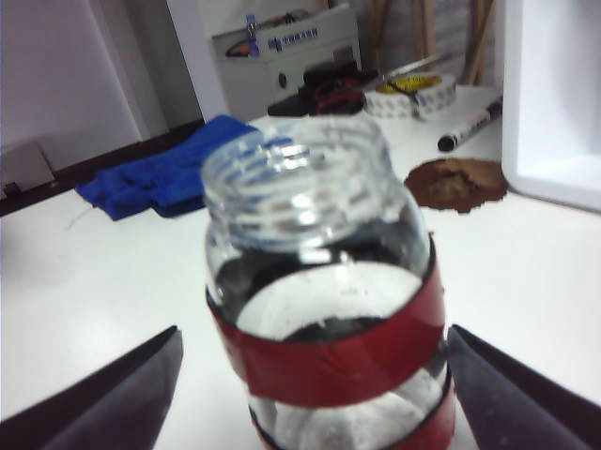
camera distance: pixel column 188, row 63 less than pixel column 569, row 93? No
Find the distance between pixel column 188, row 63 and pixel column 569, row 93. Around 2.21 meters
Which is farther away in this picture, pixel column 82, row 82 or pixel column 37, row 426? Pixel column 82, row 82
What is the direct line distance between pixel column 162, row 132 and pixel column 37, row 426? Around 4.29 meters
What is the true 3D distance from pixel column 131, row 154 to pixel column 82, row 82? Around 0.68 meters
